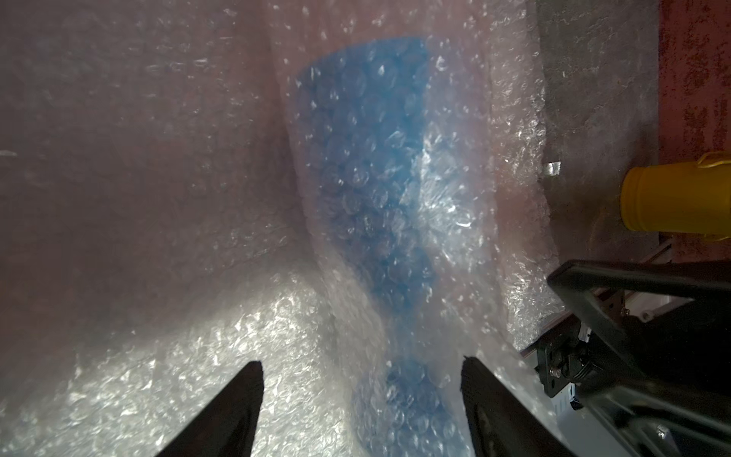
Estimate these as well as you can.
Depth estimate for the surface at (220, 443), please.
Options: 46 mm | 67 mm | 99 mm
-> 67 mm
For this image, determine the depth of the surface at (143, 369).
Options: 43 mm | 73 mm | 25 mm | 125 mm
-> 125 mm
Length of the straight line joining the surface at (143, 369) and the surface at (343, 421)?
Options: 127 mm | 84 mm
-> 127 mm
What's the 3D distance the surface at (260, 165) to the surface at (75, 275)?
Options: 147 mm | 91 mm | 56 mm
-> 91 mm
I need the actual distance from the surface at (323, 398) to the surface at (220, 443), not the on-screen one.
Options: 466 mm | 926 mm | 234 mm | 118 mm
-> 118 mm
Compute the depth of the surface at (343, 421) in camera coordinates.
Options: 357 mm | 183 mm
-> 183 mm
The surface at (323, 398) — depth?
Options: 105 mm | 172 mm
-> 172 mm
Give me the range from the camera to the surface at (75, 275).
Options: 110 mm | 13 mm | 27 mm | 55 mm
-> 110 mm
